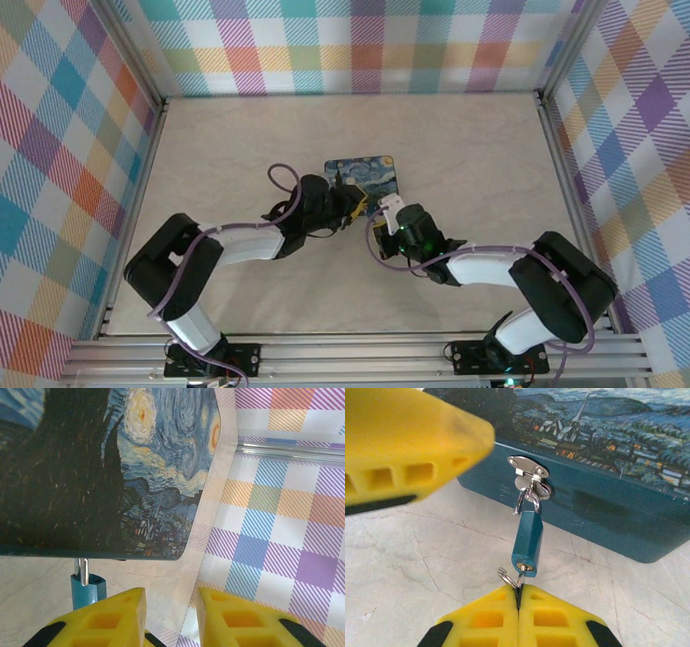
Is the padlock at 86,586 left or right of the robot hand? left
What distance along the pointing axis separates the jaws from the padlock at 86,586 in centimeters? 2
State whether the box lid at 108,469 appears left or right of the gripper. left
